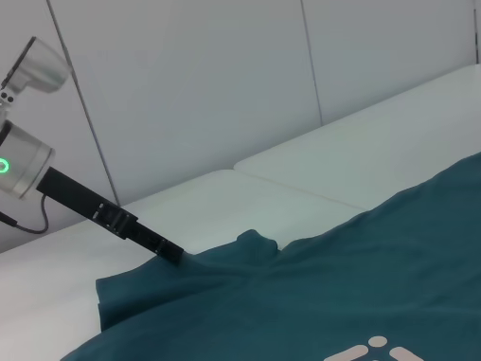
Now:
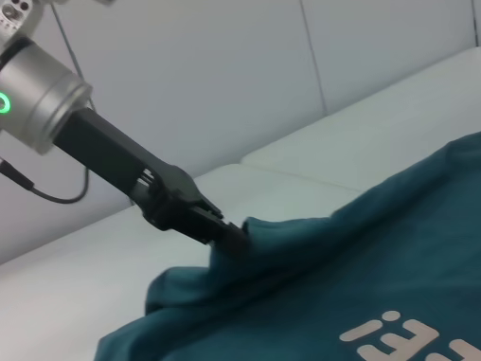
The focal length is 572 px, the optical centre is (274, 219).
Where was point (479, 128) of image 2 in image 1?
[476, 147]
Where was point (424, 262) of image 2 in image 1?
[415, 286]
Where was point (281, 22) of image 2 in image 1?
[281, 28]
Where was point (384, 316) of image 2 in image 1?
[371, 342]
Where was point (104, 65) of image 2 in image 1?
[98, 63]
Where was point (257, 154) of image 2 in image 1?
[250, 161]
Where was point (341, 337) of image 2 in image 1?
out of view
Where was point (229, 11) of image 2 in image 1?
[229, 15]
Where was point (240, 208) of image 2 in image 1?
[229, 217]
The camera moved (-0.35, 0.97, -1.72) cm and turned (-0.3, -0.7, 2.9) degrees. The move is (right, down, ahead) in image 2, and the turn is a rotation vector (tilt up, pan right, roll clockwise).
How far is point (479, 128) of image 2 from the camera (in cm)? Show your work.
Match in image 1: (476, 147)
Lens distortion: small
Without the rotation = (476, 147) rotated by (0.3, 0.7, -2.9) degrees = (480, 133)
Shift in y = 133 − 128 = 5 px, too small to triangulate
Depth by eye ≈ 76.1 cm
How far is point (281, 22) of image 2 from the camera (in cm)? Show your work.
Match in image 1: (281, 28)
Lens distortion: small
Without the rotation = (281, 28) rotated by (0.3, 0.7, -2.9) degrees = (278, 24)
Shift in x = 278 − 281 = -3 px, too small to triangulate
Depth by eye ≈ 94.0 cm
